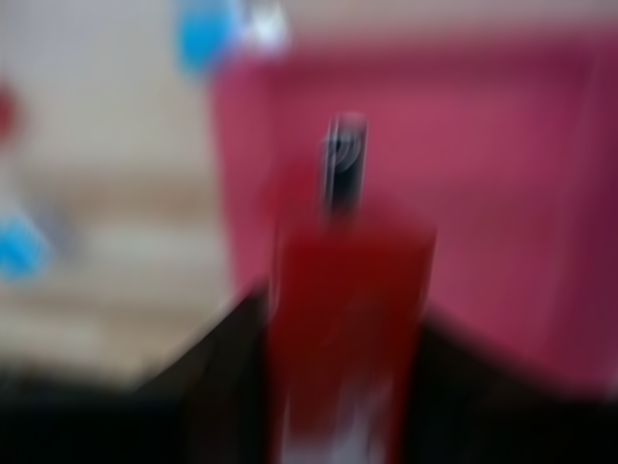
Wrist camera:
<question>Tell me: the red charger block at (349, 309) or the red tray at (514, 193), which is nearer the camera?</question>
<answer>the red charger block</answer>
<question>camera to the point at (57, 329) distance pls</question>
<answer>about 31.9 cm</answer>
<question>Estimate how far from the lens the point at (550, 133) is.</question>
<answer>about 23.5 cm</answer>
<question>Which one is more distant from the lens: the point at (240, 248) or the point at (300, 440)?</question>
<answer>the point at (240, 248)</answer>
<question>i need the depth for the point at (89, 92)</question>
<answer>about 24.3 cm</answer>
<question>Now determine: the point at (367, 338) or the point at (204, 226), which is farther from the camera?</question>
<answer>the point at (204, 226)</answer>
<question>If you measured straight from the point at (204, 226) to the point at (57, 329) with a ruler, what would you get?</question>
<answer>about 16.1 cm</answer>
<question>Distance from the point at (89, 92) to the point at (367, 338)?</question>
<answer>about 24.4 cm</answer>
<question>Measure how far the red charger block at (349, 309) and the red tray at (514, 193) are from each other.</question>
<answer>about 21.4 cm</answer>
